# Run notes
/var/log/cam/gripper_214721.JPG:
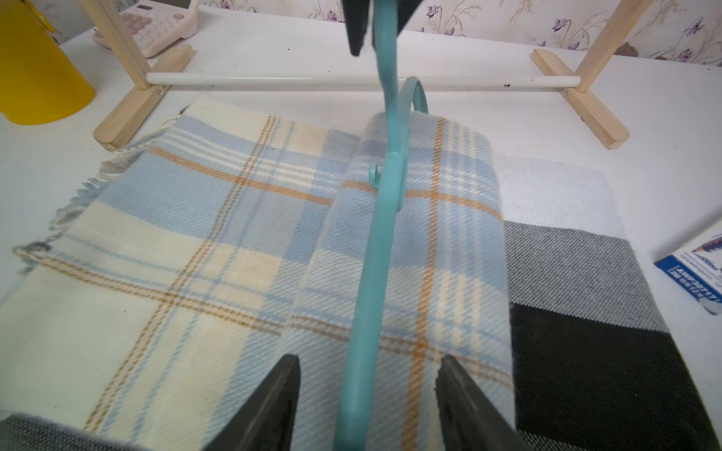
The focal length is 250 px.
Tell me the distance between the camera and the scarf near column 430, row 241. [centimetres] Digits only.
16
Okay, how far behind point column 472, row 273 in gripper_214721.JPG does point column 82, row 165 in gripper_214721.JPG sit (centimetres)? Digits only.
11
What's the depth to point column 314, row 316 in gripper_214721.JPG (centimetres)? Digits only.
14
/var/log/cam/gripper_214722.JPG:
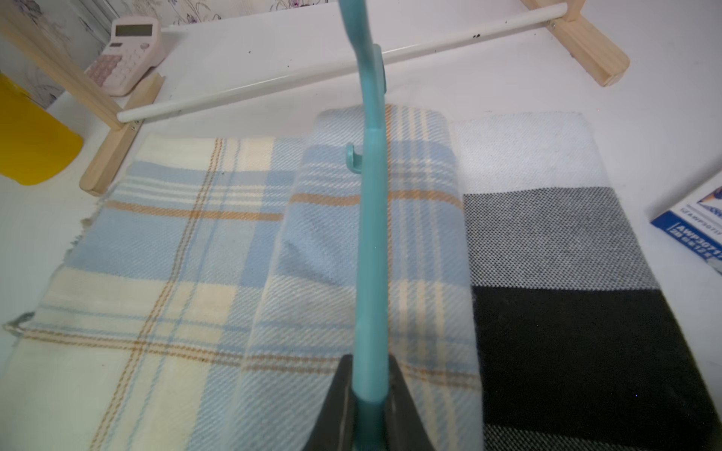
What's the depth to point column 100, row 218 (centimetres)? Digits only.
22
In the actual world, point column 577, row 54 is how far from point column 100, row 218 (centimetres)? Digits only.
50
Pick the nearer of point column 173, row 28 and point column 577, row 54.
point column 577, row 54
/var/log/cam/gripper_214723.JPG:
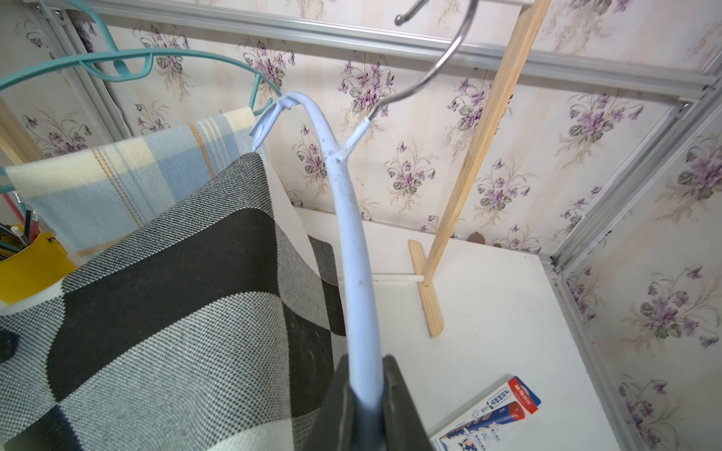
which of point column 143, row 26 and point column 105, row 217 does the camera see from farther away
point column 143, row 26
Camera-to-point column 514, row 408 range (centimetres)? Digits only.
39
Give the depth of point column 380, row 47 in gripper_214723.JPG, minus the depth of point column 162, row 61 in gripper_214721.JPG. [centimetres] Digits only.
8
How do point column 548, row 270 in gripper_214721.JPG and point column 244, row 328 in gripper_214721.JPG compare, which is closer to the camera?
point column 244, row 328 in gripper_214721.JPG
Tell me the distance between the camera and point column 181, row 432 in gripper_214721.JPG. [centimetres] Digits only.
13
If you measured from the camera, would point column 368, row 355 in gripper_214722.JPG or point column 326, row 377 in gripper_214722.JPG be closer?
point column 368, row 355 in gripper_214722.JPG
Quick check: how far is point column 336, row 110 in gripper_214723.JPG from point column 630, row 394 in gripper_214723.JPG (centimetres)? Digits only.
78
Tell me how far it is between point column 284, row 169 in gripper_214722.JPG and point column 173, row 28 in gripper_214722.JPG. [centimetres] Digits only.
53
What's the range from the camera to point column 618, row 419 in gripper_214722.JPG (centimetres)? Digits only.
13
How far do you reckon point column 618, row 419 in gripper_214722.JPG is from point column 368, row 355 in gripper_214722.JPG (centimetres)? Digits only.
16
